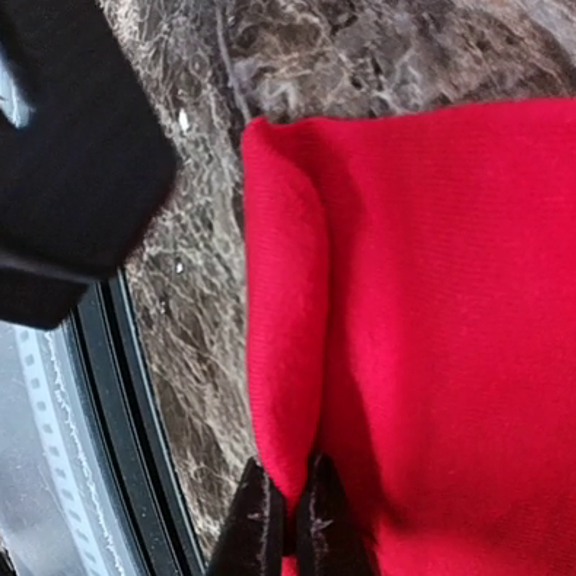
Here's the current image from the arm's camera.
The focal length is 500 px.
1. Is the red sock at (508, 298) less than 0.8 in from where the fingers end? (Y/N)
N
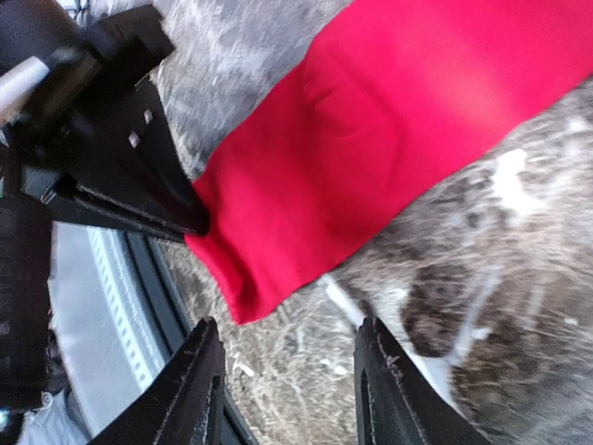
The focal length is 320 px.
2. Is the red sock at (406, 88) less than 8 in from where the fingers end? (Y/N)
Y
